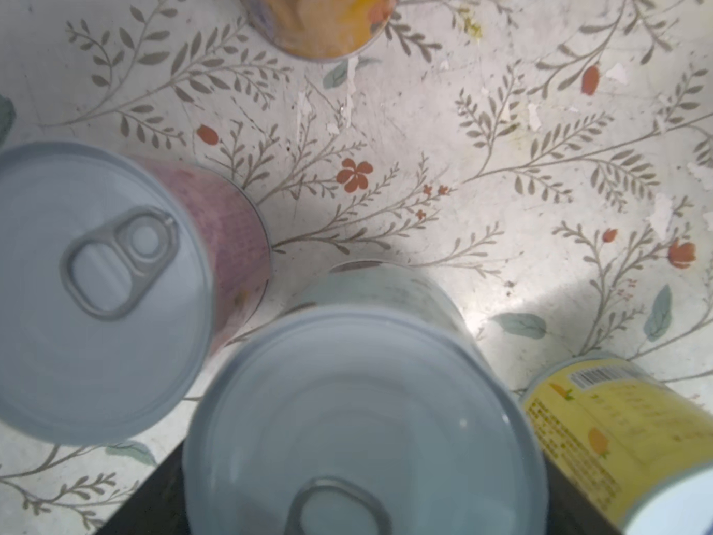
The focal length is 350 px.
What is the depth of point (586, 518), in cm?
6.3
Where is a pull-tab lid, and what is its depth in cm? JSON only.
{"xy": [70, 279], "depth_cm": 9.1}
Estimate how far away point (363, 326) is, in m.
0.069
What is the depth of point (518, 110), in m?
0.143
